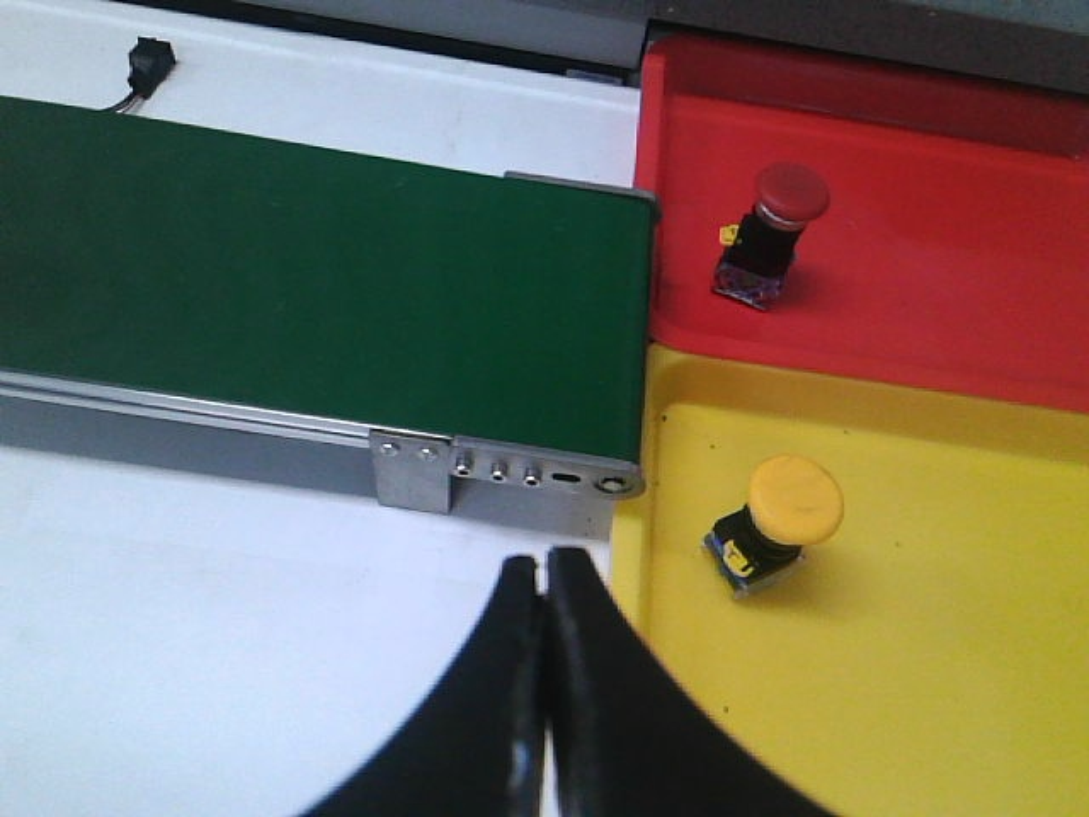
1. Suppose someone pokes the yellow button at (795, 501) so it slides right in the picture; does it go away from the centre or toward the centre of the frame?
away from the centre
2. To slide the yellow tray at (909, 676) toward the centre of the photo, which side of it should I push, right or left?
right
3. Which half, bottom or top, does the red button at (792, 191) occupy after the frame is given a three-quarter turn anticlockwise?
bottom
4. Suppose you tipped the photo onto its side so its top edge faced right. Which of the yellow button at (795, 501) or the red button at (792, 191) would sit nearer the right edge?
the red button
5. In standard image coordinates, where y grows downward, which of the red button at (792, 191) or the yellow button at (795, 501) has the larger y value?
the yellow button
